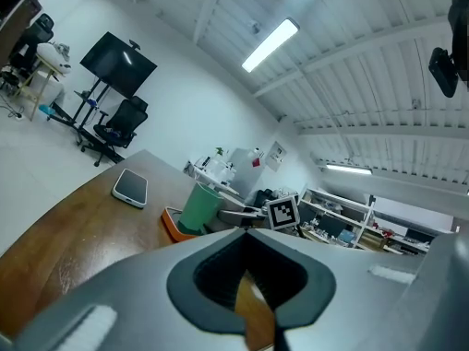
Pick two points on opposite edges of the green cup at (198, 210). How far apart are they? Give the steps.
Physical span: about 6.6 cm
Endpoints: (185, 204), (213, 217)
Span in pixels = sqrt((213 - 185)^2 + (217 - 204)^2) = 31 px
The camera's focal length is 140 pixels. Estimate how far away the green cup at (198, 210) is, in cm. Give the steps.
Depth = focal length * physical span / span in pixels = 140 * 6.6 / 31 = 29.8 cm
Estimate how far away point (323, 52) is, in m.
1.52
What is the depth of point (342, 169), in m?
3.02
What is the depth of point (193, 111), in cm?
259.7
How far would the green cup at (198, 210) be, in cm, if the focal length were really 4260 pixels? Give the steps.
Depth = focal length * physical span / span in pixels = 4260 * 6.6 / 31 = 907.0 cm
